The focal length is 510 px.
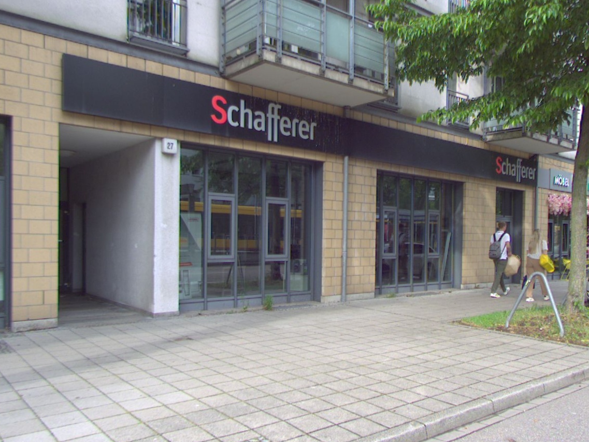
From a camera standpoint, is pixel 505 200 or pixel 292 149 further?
pixel 505 200

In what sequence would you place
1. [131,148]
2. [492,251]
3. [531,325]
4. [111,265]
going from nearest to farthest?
1. [531,325]
2. [131,148]
3. [111,265]
4. [492,251]

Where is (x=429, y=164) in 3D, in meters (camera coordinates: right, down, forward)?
(3.45, -1.40, 13.10)

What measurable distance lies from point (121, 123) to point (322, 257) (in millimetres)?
4866

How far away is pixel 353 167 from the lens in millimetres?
11592

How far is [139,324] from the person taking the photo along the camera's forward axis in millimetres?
8124

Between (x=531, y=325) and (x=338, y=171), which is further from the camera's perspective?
(x=338, y=171)

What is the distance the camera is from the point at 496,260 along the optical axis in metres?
13.0

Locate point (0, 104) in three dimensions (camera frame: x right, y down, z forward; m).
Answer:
(-4.07, -1.55, 7.44)

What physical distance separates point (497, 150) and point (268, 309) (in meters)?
9.03

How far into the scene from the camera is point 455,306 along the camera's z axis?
1073cm

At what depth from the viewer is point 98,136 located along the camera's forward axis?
8978 millimetres

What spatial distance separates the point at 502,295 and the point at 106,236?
374 inches

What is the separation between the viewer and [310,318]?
8847 millimetres

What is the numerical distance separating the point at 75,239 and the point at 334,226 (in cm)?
641

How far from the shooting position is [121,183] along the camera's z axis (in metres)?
10.1

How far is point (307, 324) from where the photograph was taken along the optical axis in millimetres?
8285

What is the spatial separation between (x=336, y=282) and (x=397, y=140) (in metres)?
3.63

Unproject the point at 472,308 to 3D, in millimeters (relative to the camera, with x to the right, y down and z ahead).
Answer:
(3708, 1752, 10496)

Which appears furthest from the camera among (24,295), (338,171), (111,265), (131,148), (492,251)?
(492,251)

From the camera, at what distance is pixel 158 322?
8.35m

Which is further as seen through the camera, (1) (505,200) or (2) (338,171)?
(1) (505,200)

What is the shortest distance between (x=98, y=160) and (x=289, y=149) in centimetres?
416
